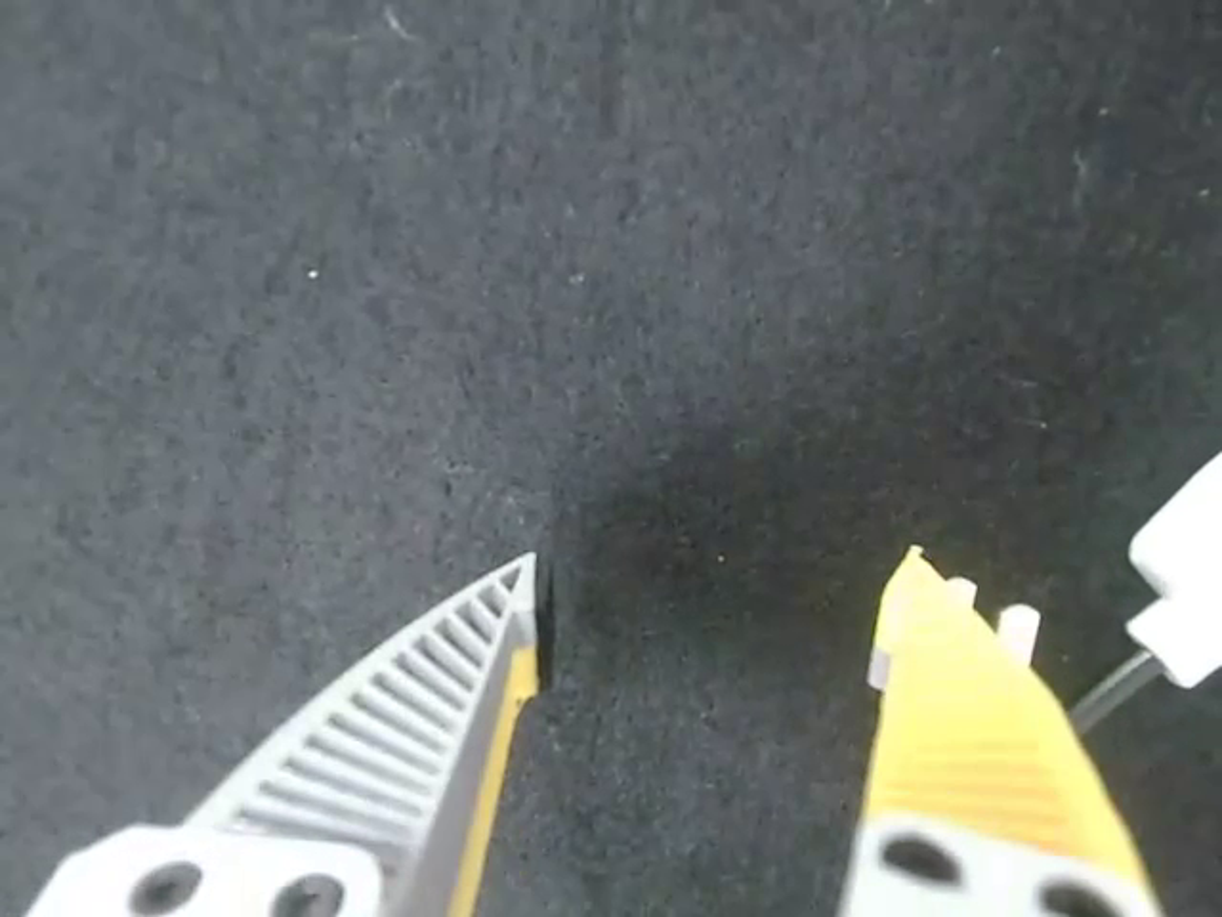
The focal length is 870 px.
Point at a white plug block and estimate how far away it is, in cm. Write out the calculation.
Location: (1177, 549)
Opposite edges: (1174, 497), (1174, 681)
Span in the image = 681 - 497 = 184 px
Physical span ≈ 2.7 cm
Depth = focal length × physical span / span in the image = 870 × 2.7 / 184 = 12.8 cm
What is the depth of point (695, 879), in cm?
14.5
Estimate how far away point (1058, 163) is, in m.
0.123
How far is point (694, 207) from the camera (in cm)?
12.6
